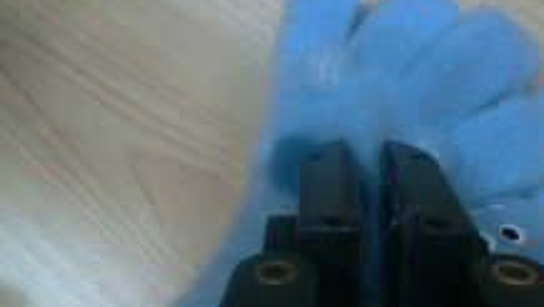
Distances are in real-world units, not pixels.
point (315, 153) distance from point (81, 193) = 81 millimetres
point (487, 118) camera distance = 114 millimetres
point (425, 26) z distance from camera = 118 millimetres
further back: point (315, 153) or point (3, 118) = point (3, 118)
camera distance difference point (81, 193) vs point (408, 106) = 38 millimetres
